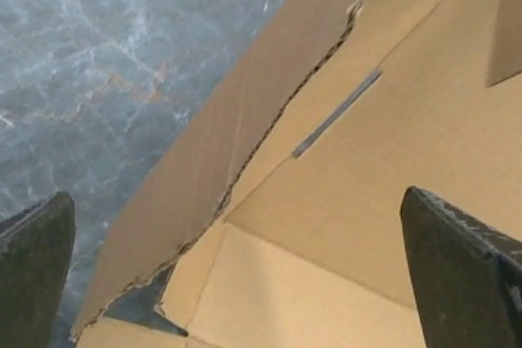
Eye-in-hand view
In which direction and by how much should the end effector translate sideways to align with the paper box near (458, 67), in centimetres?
8.4 centimetres right
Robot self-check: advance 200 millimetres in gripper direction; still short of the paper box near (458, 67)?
no
